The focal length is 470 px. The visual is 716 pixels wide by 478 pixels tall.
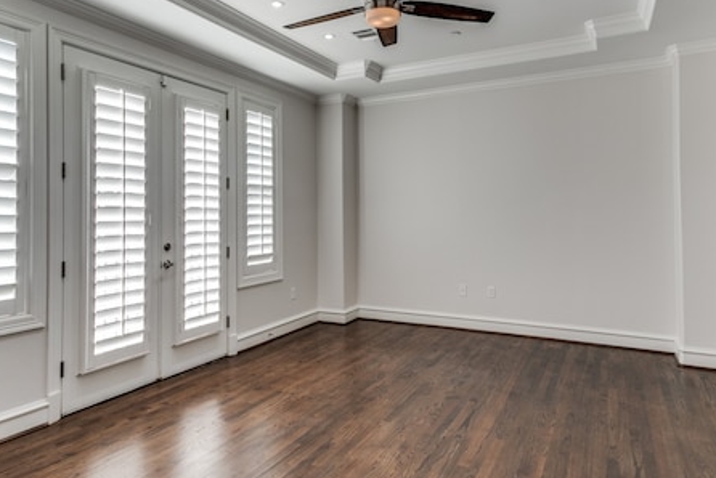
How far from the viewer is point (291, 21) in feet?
12.3

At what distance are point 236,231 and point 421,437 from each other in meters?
2.64

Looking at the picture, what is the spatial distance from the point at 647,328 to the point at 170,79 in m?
4.91

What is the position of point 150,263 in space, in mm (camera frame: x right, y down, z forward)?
(-1631, 185, 3744)

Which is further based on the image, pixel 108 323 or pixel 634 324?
pixel 634 324

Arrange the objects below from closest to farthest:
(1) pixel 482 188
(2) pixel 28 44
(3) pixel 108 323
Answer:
(2) pixel 28 44 < (3) pixel 108 323 < (1) pixel 482 188

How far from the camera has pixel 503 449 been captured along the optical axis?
2772 mm

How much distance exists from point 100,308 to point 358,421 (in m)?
1.98

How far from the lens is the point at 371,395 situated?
3.60 m

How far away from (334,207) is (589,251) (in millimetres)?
2880

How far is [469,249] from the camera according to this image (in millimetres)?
5341

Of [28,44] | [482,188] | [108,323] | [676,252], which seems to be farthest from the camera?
[482,188]

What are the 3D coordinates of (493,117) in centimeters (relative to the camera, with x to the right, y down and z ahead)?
(151, -136, 510)

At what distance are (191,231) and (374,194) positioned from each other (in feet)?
8.14

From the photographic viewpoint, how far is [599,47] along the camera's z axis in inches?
157

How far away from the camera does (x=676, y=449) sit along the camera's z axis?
273cm

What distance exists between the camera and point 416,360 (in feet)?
14.5

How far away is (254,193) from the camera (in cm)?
486

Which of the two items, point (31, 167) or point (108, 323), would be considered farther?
point (108, 323)

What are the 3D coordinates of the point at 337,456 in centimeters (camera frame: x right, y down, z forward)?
(-11, 121, 273)

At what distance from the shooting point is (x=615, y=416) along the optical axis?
3.18m

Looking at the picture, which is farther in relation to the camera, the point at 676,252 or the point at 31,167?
the point at 676,252

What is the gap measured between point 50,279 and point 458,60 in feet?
13.0
